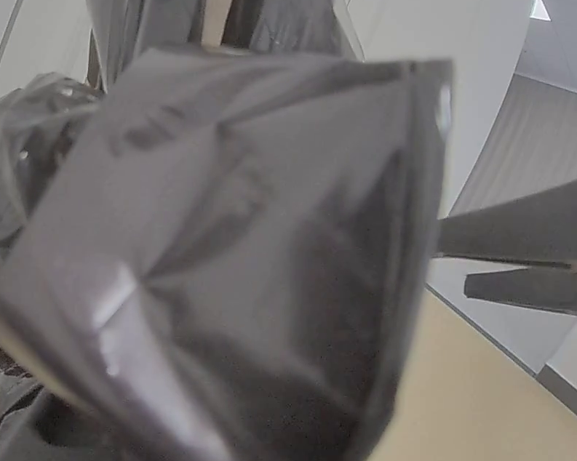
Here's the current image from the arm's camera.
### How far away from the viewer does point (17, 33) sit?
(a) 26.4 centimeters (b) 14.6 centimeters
(a) 26.4 centimeters

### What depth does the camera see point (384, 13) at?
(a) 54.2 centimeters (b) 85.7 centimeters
(a) 54.2 centimeters

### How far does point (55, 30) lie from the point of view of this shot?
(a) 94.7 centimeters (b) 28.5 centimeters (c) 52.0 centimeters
(b) 28.5 centimeters

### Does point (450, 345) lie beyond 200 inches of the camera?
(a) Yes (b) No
(b) No

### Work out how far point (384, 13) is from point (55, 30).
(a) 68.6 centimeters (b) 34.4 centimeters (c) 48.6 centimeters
(c) 48.6 centimeters

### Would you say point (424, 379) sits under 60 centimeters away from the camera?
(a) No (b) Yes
(a) No

